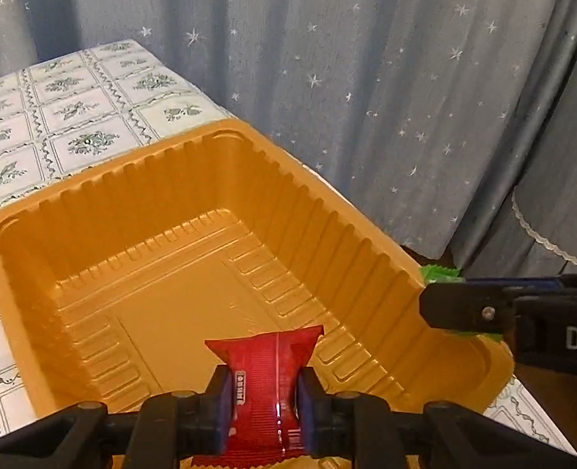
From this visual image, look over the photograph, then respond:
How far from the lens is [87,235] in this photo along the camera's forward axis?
0.28 m

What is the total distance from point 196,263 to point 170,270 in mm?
20

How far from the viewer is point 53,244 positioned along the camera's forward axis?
0.26m

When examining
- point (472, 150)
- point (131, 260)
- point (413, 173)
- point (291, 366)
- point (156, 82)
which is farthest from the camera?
point (413, 173)

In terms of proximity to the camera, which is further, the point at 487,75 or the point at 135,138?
the point at 487,75

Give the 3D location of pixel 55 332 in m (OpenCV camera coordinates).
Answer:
(-0.143, 0.058, 0.230)

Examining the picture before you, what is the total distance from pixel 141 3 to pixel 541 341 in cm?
72.3

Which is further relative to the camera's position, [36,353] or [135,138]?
[135,138]

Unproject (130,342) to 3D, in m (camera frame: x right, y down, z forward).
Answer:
(-0.101, 0.068, 0.256)

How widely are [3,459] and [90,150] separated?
383 mm

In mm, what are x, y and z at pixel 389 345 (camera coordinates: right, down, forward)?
(64, 69, 258)

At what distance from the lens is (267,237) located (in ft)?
1.06

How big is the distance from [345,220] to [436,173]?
100.6cm

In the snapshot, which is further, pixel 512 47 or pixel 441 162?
pixel 441 162

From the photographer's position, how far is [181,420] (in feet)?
0.30

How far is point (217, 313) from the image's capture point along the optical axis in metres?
0.28

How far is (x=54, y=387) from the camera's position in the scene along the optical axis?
172 millimetres

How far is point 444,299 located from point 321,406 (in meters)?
0.08

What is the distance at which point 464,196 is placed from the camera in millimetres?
1183

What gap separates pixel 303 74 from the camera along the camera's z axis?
0.80 m

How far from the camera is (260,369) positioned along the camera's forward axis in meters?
0.14

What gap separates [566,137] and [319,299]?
923 mm

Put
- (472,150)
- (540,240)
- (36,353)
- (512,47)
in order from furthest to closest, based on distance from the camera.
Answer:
(472,150) → (540,240) → (512,47) → (36,353)
